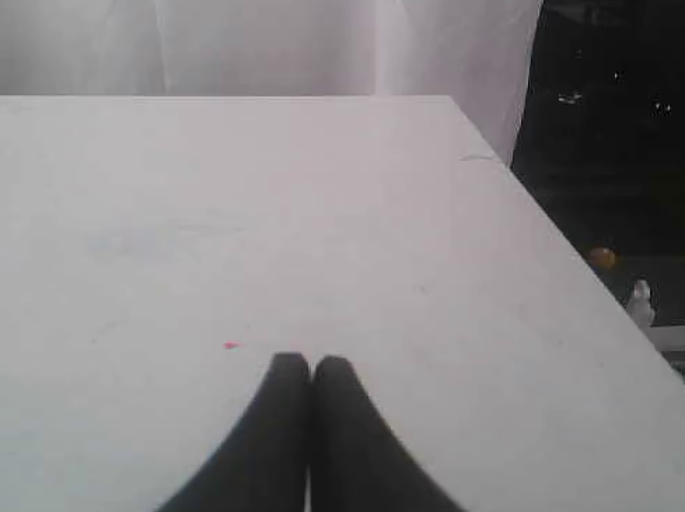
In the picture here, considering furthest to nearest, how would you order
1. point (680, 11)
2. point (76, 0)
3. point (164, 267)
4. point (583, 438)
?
point (680, 11)
point (76, 0)
point (164, 267)
point (583, 438)

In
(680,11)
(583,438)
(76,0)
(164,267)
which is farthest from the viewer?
(680,11)

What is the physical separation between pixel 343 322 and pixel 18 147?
0.366 m

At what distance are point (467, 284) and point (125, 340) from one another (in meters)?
0.218

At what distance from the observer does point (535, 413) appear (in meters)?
0.365

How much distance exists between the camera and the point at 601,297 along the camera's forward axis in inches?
17.74

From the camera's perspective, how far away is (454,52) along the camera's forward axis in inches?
29.82

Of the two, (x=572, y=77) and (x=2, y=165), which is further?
(x=572, y=77)

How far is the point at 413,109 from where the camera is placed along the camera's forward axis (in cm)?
71.1

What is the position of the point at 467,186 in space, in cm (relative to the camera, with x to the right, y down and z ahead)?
(10.3, -5.8, 57.4)

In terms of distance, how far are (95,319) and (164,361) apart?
61 mm

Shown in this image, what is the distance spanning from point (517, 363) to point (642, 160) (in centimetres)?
174.9

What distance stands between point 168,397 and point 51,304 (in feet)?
0.382

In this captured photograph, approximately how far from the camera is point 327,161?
0.608m

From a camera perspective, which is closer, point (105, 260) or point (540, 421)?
point (540, 421)

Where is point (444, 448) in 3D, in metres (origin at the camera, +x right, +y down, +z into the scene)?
(0.049, 0.093, 0.344)

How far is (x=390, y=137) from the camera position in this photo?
0.652m

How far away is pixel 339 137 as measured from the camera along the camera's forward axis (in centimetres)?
64.9

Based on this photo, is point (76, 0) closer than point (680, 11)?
Yes

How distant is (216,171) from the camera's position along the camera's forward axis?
0.587 metres

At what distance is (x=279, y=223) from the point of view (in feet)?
1.721

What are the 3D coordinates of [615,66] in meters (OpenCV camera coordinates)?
(0.716, -0.500, 1.836)

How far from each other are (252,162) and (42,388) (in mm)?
293
